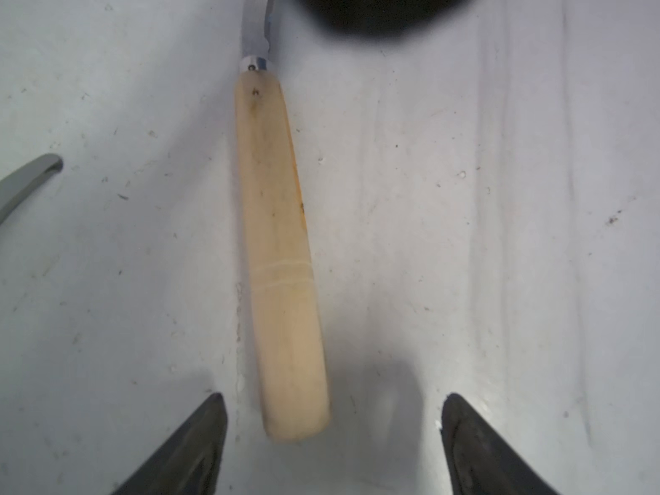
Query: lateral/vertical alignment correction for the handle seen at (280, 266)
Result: 2.1 centimetres left and 3.8 centimetres up to line up with the handle seen at (280, 266).
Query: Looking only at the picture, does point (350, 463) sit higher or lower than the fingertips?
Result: In the picture, point (350, 463) appears lower than the fingertips.
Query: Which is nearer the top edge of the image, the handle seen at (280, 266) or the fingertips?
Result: The handle seen at (280, 266) is nearer the top of the image than the fingertips.
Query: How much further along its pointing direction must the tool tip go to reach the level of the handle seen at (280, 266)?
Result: 2.4 centimetres.
